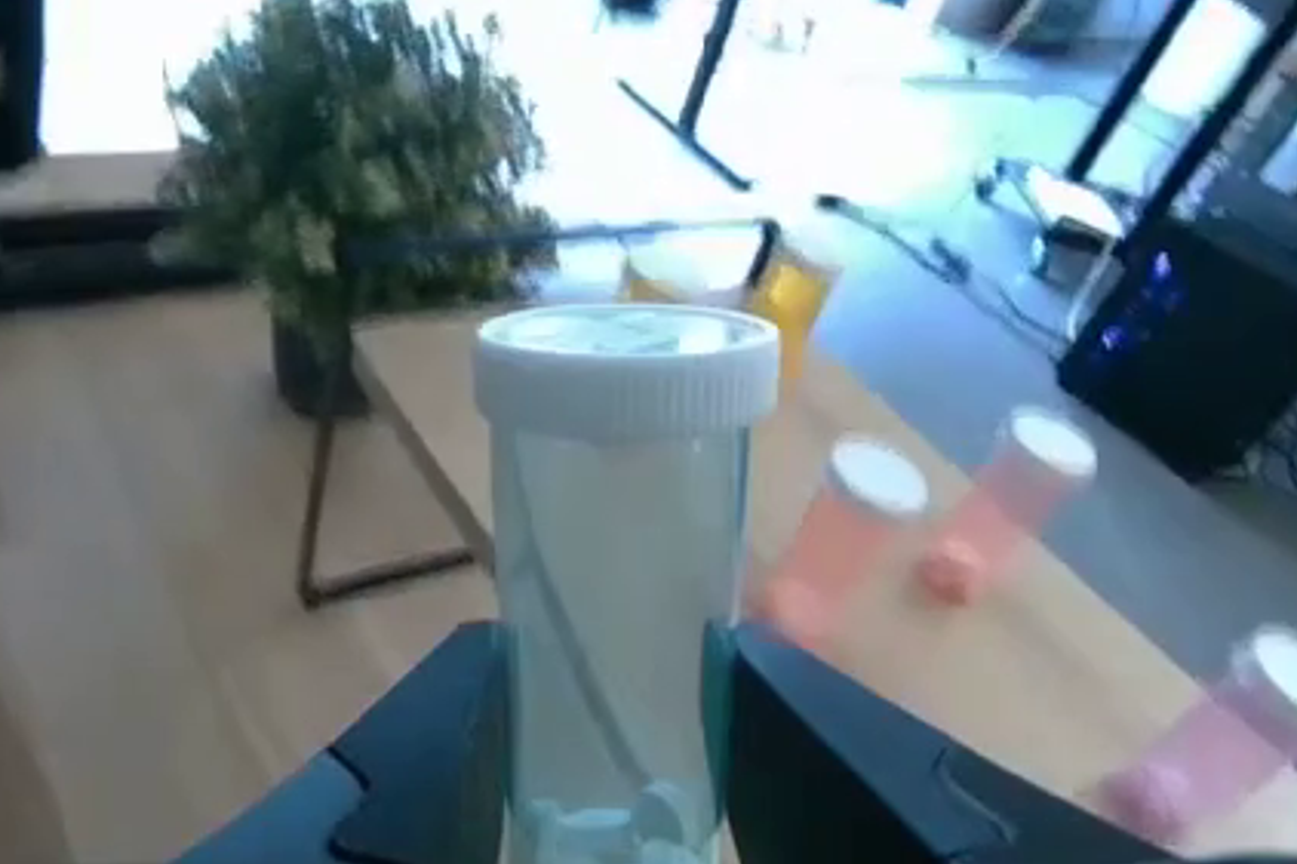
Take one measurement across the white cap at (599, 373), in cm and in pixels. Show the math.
True span ~ 2.7 cm
Edges: (474, 373), (779, 373)
Span in pixels = 779 - 474 = 305 px
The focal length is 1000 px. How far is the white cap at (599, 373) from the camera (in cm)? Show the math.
Depth = focal length * true span / span in pixels = 1000 * 2.7 / 305 = 8.9 cm
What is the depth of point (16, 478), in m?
0.458
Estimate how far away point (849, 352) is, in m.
2.451
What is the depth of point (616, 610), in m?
0.093
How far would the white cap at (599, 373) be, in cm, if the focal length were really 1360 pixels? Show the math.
Depth = focal length * true span / span in pixels = 1360 * 2.7 / 305 = 12.0 cm
